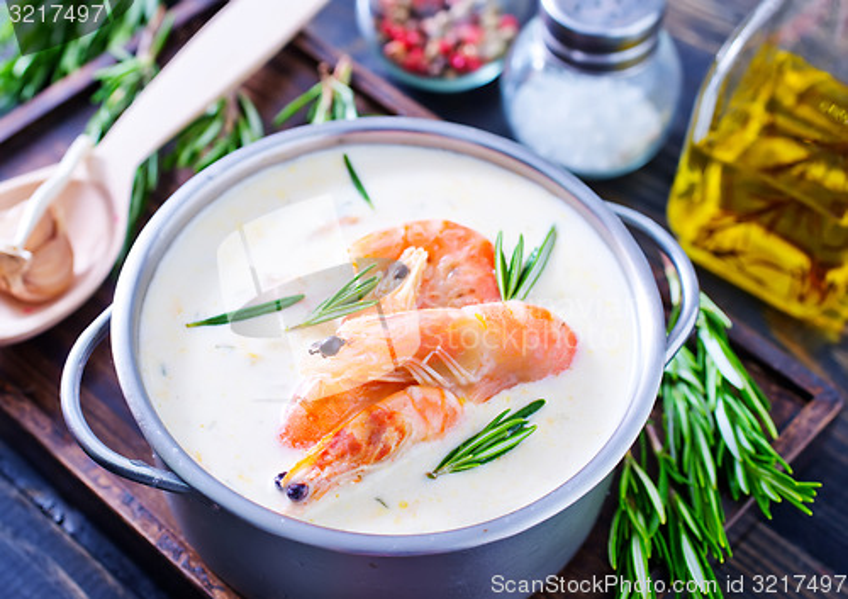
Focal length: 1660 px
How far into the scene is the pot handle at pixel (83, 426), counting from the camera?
445 millimetres.
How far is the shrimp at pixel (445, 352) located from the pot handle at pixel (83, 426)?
99 millimetres.
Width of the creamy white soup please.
140 millimetres.
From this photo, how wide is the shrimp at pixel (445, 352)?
22 millimetres.
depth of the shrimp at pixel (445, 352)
448 millimetres.
